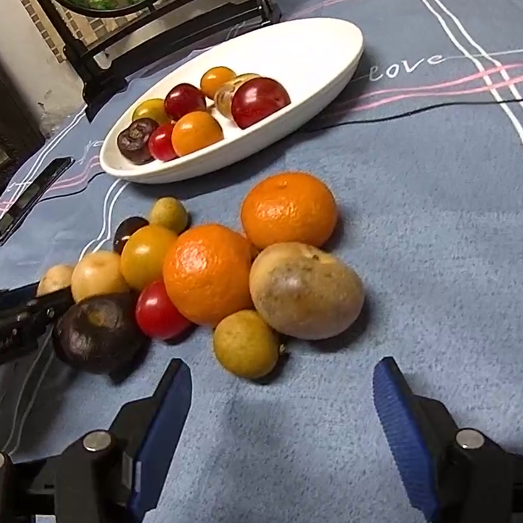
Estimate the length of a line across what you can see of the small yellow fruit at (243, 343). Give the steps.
True size ≈ 2.7 cm
Edge pixels: (222, 320), (270, 373)
Apparent size = √((270 - 222)² + (373 - 320)²) = 72 px
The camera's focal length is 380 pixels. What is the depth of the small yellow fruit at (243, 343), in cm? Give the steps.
Depth = focal length × true size / apparent size = 380 × 2.7 / 72 = 14.2 cm
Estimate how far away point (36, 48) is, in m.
1.14
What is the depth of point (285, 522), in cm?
10.9
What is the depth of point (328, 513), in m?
0.11
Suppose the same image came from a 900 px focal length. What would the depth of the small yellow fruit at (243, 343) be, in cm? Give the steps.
Depth = focal length × true size / apparent size = 900 × 2.7 / 72 = 33.8 cm
